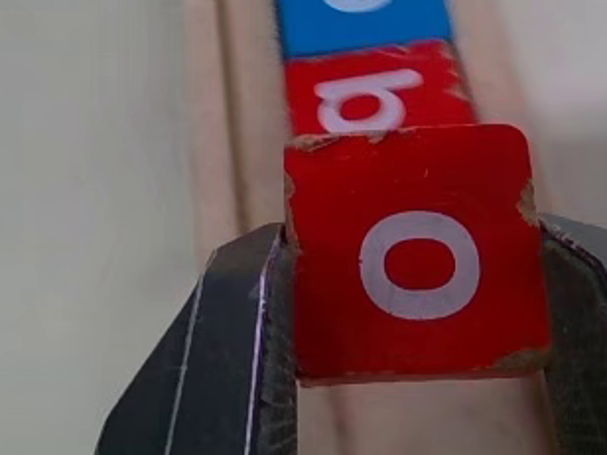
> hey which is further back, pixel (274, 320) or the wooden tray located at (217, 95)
That would be the wooden tray located at (217, 95).
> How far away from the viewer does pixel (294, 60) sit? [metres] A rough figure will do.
Approximately 0.14 metres.
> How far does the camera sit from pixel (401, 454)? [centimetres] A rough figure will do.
I'd say 12 centimetres.
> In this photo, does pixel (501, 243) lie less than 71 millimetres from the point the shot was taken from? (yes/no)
No
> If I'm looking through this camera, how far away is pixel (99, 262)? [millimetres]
Somewhere near 135 millimetres.
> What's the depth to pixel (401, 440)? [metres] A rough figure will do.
0.12 metres from the camera.
